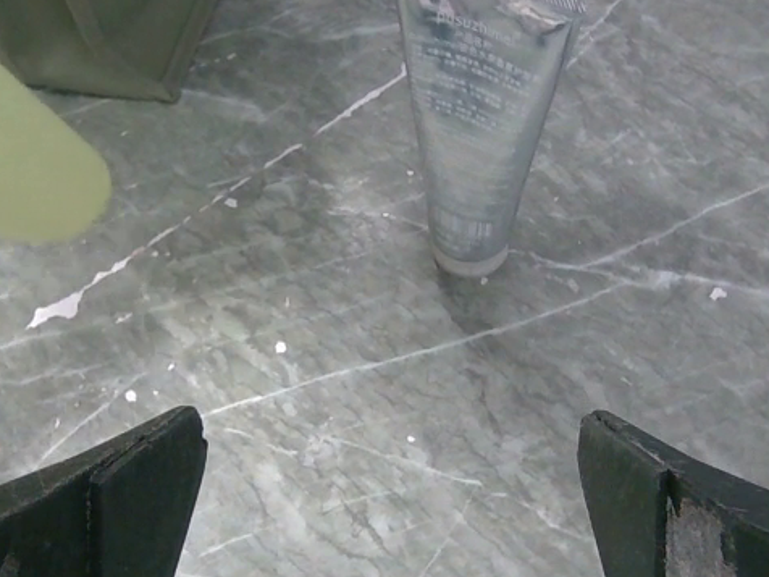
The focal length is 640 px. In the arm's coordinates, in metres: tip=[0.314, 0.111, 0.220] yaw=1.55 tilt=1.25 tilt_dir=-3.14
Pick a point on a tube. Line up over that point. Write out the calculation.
Tube: at (487, 34)
Spot straight below the gripper: (434, 513)
Offset right in the picture ≈ 0.028 m
Offset up in the picture ≈ 0.157 m
Picture right, in the arm's axes = (cos(yaw), sin(yaw)) = (cos(1.55), sin(1.55)) = (0.021, 1.000)
Picture up, in the arm's axes = (-sin(yaw), cos(yaw)) = (-1.000, 0.021)
Move = offset right * picture right + offset up * picture up = 0.028 * (0.021, 1.000) + 0.157 * (-1.000, 0.021) = (-0.156, 0.031) m
New position = tip + move = (0.314, 0.111) + (-0.156, 0.031) = (0.158, 0.142) m
Length of the move = sqrt((-0.156)^2 + 0.031^2) = 0.159 m
Lined up to begin with (within 0.02 m)? 0.159 >= 0.02, so no
